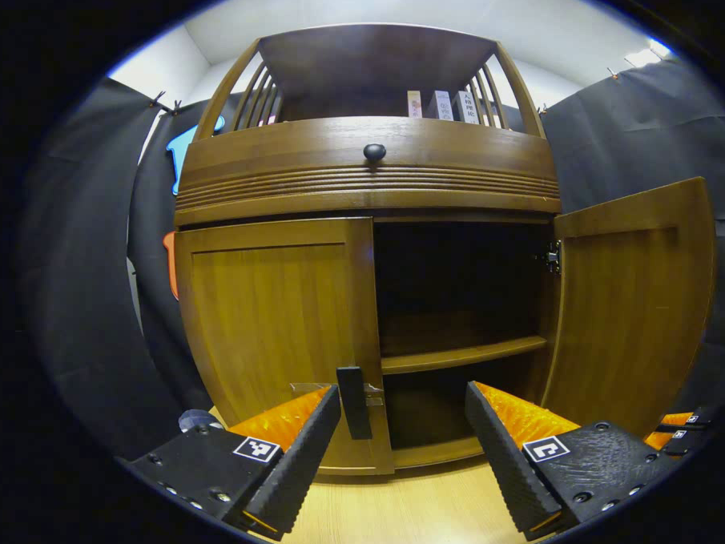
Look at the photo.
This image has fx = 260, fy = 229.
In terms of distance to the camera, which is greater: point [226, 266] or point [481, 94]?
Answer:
That would be point [481, 94].
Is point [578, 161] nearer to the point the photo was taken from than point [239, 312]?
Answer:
no
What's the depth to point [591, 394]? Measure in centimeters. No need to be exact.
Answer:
19 cm, roughly.
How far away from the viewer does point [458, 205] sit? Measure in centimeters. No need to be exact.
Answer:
About 28 cm.
